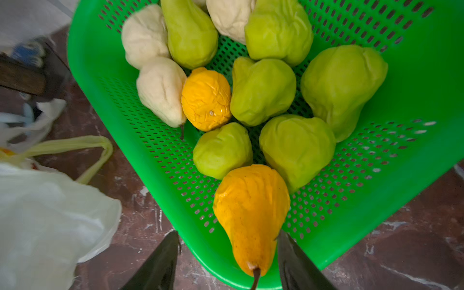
How far off are the gripper fingertips from the orange fruit, in meters? Digits only.

0.136

How far off are the gripper fingertips from the green basket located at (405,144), in meters? Digits only.

0.143

